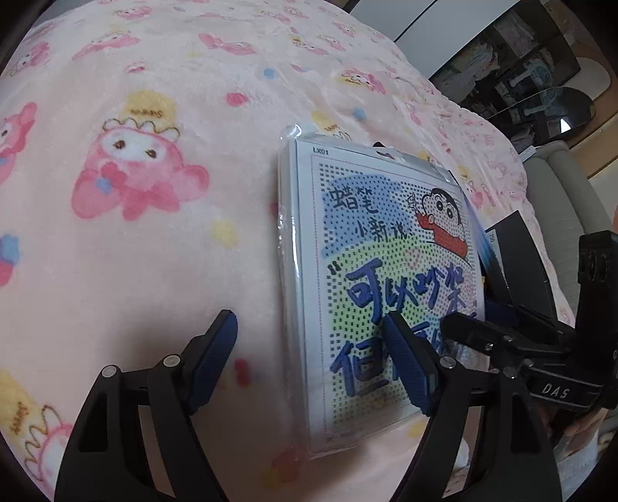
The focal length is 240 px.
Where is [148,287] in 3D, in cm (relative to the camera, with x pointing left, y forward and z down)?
(7.1, 8.9, 1.6)

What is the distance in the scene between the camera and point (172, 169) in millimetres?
110

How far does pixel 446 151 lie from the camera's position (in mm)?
409

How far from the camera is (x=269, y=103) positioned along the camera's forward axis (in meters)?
0.17

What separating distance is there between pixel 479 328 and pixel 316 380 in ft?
0.35

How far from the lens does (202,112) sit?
0.426 feet

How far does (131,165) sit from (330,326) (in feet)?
0.44

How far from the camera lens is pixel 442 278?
146 mm

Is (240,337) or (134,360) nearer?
(134,360)

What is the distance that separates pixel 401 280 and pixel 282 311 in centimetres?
6.9

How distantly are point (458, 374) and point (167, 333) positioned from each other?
0.12m

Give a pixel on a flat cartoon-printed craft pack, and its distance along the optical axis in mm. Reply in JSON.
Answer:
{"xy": [386, 270], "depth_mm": 126}

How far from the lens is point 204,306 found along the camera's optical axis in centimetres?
10.1

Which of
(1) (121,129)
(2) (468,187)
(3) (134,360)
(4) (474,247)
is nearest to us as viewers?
(3) (134,360)

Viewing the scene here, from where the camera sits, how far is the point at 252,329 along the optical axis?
10.9cm

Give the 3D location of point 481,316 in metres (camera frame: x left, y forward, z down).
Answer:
(-0.149, 0.159, 0.055)

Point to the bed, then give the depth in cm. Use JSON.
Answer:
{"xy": [155, 270], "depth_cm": 9.3}

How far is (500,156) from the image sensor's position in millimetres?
728

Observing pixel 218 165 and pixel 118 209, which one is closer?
pixel 118 209
